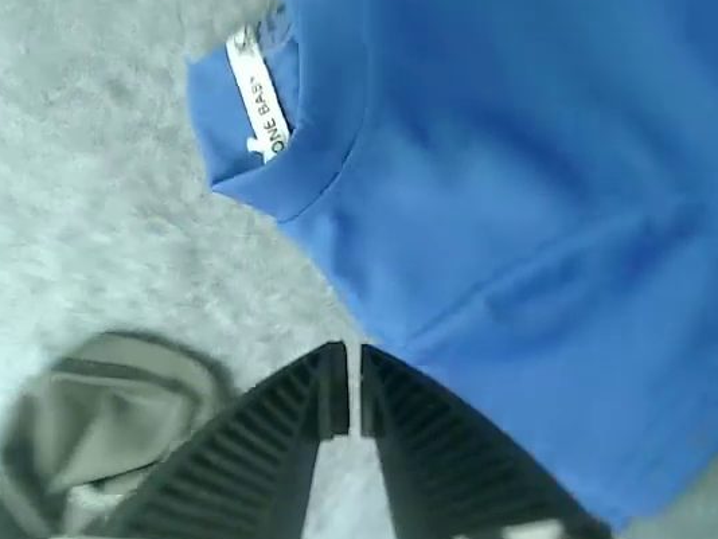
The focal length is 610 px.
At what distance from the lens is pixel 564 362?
197 millimetres

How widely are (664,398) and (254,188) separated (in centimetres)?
15.1

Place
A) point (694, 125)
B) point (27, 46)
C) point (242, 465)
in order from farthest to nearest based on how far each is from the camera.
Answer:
point (27, 46)
point (694, 125)
point (242, 465)

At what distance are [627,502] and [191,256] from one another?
174 millimetres

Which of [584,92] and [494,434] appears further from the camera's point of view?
[584,92]

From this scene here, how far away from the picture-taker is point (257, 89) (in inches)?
7.95

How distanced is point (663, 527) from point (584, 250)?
10.5 cm

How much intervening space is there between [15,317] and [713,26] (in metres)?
0.26

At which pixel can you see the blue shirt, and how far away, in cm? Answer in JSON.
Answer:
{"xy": [560, 203], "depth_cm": 18.6}

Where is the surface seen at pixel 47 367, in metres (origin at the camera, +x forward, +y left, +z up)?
(0.225, 0.112, -0.035)

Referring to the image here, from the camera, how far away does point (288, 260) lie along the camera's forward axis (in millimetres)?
215

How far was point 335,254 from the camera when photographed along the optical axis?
20.2 centimetres

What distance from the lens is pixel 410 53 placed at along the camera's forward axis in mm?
193

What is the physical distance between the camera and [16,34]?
216mm

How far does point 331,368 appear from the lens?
4.89 inches

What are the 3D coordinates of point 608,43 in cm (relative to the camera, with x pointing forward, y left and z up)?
(18.5, -7.7, 7.0)

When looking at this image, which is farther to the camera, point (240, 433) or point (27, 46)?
point (27, 46)

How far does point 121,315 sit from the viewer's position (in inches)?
9.06
